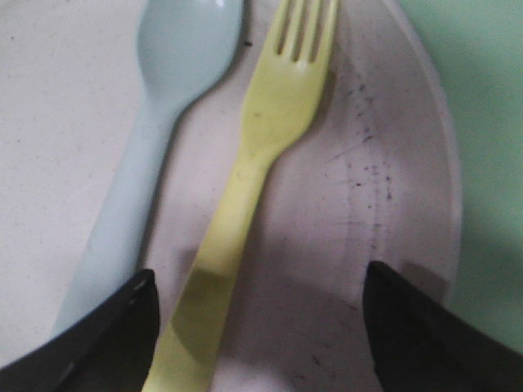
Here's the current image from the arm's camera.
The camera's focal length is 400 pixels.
Prompt: From which side should air be blown at the pale speckled plate at column 365, row 189 to move it toward the photo's middle, left or right? Return JSON.
Response: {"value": "right"}

Prompt: To set a cup down as far from the light green tray at column 472, row 37 as possible, which side of the image should it go on, left or right? Return JSON.
Response: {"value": "left"}

Prompt: Suppose an object were set at the exact midpoint of the yellow fork at column 286, row 89 and the pale blue spoon at column 188, row 37. Would it show up right of the yellow fork at column 286, row 89 in the image? Return JSON.
Response: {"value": "no"}

Prompt: If the photo were cut vertically halfway between the yellow fork at column 286, row 89 and the pale blue spoon at column 188, row 37, would the pale blue spoon at column 188, row 37 be on the left or right piece? Return JSON.
Response: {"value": "left"}

